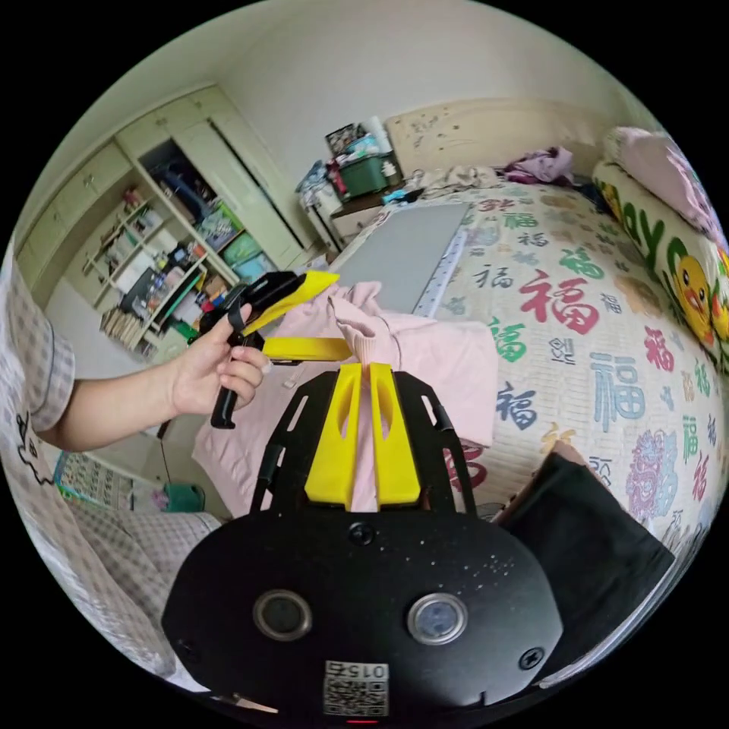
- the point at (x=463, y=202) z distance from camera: 102.3 cm
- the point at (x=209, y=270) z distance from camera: 211.0 cm
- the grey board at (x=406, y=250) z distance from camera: 90.2 cm
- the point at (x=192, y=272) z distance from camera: 188.8 cm
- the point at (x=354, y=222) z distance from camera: 183.4 cm
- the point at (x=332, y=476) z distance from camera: 6.5 cm
